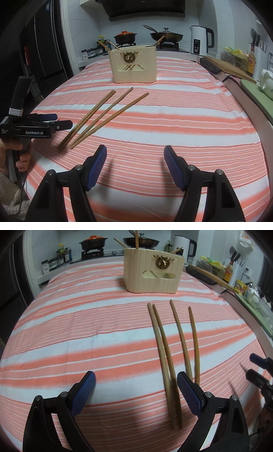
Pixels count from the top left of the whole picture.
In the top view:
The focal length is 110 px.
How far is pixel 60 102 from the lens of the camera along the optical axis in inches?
13.17

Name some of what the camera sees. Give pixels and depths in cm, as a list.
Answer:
- utensil holder (135,66): 31.2 cm
- striped tablecloth (188,119): 19.6 cm
- kettle (201,41): 47.2 cm

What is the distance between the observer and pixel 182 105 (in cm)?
23.1

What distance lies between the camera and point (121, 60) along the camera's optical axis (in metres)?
0.308

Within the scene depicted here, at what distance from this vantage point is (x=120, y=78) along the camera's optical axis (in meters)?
0.356

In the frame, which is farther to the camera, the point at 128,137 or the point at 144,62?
the point at 144,62

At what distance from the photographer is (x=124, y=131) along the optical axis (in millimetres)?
194

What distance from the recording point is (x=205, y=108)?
214 millimetres

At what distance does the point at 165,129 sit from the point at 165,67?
1.314ft

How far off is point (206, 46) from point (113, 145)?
33.55 inches

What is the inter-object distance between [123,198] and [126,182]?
0.078 feet

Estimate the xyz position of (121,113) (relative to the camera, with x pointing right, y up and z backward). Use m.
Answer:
(-0.028, 0.009, -0.231)

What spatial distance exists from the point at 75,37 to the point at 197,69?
41.56 inches

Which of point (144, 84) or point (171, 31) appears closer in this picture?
point (144, 84)

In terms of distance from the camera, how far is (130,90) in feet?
0.992

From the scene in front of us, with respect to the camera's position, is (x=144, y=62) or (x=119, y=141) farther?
(x=144, y=62)

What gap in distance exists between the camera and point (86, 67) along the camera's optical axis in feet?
2.445

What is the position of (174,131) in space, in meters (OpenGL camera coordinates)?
(0.072, -0.023, -0.181)
